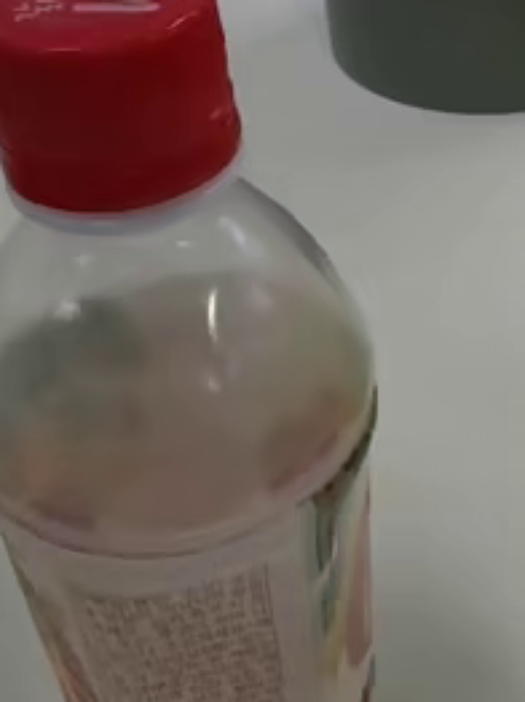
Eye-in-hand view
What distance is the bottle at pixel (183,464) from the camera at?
About 5.7 in.
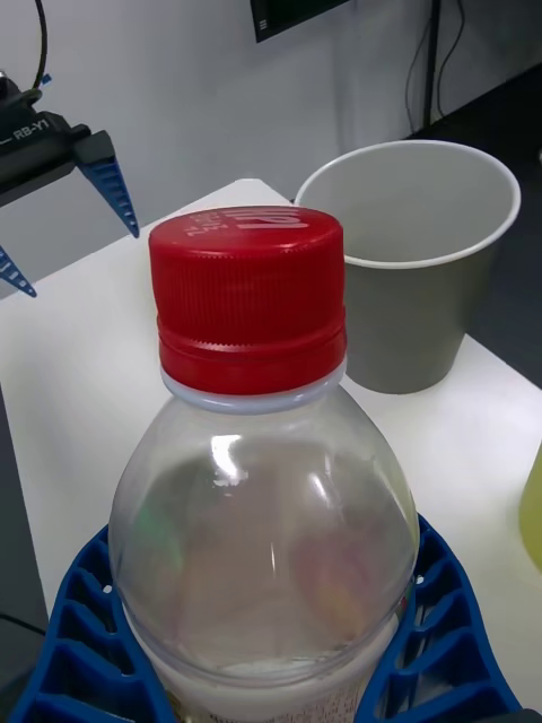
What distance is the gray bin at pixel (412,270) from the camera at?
About 14.5 in.
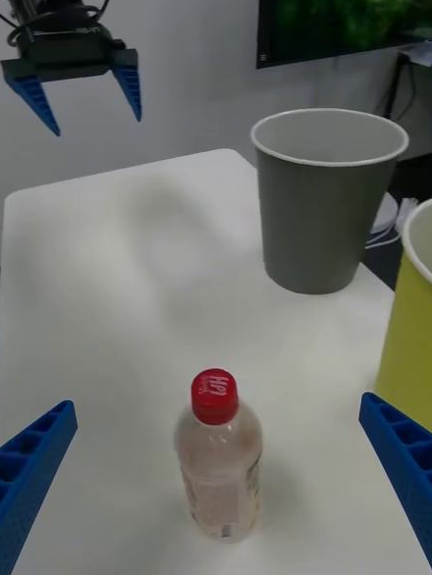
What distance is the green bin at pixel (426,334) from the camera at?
About 12.4 in.
